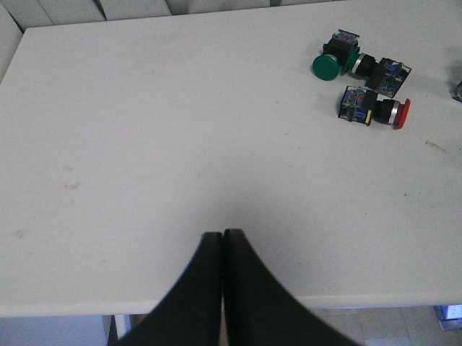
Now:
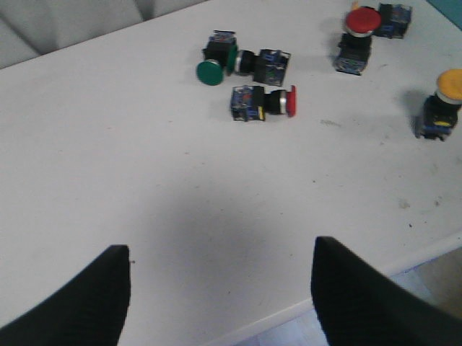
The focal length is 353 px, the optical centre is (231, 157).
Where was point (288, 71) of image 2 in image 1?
[403, 85]
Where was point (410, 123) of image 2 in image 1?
out of view
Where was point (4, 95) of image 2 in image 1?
[136, 41]
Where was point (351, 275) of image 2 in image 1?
on the gripper
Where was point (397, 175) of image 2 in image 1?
out of view
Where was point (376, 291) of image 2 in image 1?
on the gripper
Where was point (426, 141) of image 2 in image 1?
out of view
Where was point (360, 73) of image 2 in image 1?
out of view
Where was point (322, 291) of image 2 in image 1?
on the gripper
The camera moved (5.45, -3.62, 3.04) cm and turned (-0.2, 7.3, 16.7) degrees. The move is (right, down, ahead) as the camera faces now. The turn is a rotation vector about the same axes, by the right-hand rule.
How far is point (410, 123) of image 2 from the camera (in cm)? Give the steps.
Match in image 1: out of view, so can't triangulate
Depth: about 40.3 cm
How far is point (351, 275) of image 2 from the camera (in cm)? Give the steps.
Match in image 1: it moves with the camera, so can't triangulate
Depth: about 8.7 cm
